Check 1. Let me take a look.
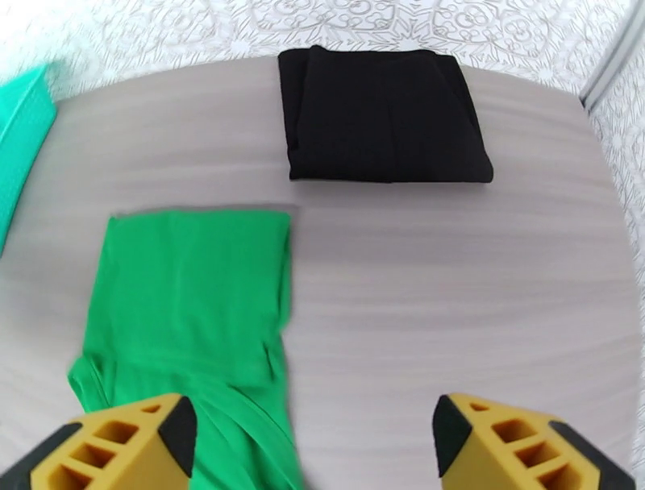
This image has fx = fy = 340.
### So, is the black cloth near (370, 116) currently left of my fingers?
no

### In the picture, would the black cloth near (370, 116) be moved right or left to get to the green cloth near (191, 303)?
left

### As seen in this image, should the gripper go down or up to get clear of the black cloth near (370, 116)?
down

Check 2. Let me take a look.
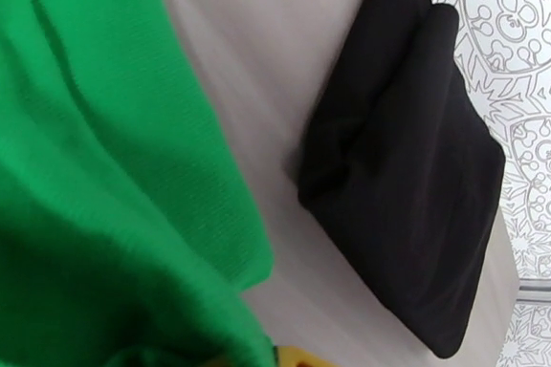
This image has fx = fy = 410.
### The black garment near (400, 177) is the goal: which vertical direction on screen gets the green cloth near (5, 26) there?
down

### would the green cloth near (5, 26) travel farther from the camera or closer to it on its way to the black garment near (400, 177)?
farther

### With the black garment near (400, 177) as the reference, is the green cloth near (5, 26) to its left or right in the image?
left

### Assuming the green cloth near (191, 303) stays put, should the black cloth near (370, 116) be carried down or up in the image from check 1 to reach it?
down

